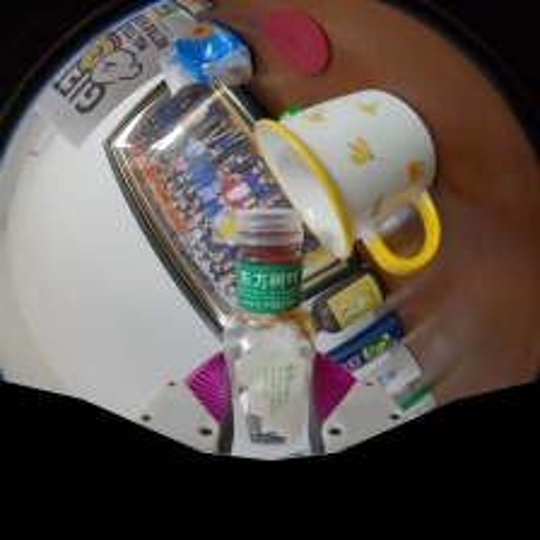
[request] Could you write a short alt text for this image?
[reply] Fisheye view of a gripper at a green-labelled bottle, near a yellow-rimmed mug and a framed group photo.
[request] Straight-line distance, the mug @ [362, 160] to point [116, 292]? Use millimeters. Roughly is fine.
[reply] 655mm.
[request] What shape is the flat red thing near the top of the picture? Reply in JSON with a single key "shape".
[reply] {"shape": "oval"}
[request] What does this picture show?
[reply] A gripper with pink pads is at a clear bottle with a green label, with a white and yellow mug, a framed group photo and other small items around it on a brown surface.
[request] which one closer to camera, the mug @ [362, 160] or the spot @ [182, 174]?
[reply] The mug.
